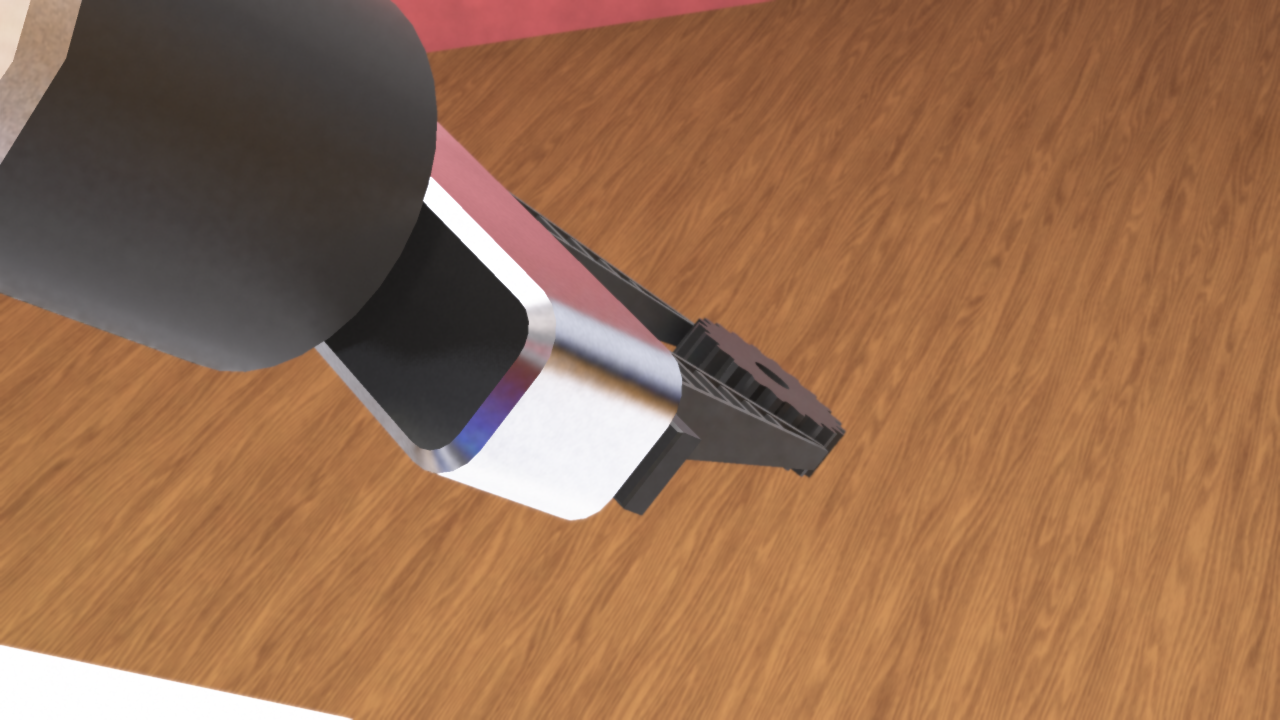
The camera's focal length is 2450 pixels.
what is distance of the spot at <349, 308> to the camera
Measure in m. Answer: 0.35 m
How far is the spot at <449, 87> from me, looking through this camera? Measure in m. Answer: 3.43 m
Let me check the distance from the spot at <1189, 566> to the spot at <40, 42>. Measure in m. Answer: 2.17 m
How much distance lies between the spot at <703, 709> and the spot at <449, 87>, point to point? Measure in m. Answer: 1.48 m
